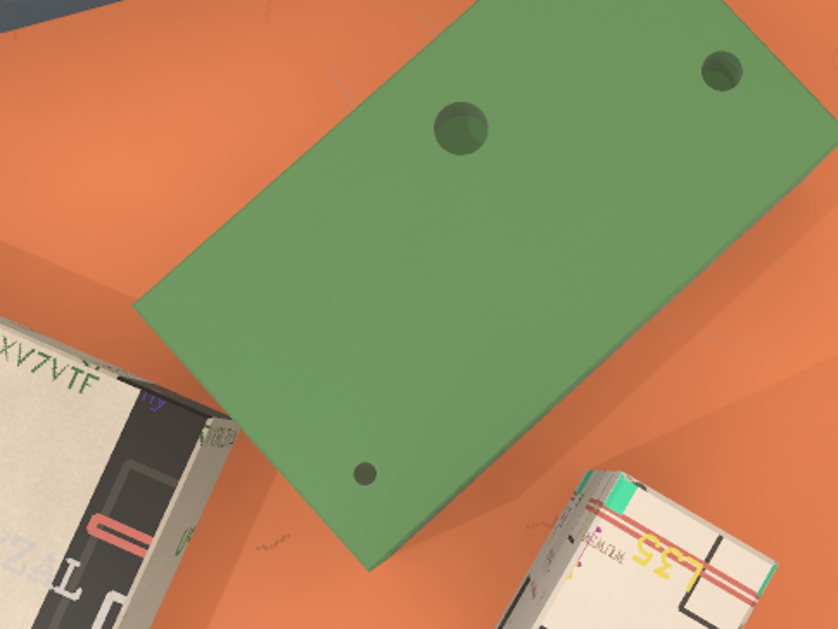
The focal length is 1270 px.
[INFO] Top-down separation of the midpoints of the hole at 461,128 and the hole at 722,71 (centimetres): 5.0
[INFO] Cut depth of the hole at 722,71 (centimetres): 1.2
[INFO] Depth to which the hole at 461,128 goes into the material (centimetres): 0.9
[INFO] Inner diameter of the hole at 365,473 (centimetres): 0.4
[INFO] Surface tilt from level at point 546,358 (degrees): 0
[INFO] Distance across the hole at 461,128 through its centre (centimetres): 1.0
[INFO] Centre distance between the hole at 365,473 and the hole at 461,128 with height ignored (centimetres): 6.6
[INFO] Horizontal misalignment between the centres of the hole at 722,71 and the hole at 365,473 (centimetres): 10.0
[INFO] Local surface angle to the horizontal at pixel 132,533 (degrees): 0
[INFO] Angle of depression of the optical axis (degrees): 82
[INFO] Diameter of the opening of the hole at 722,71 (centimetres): 0.8
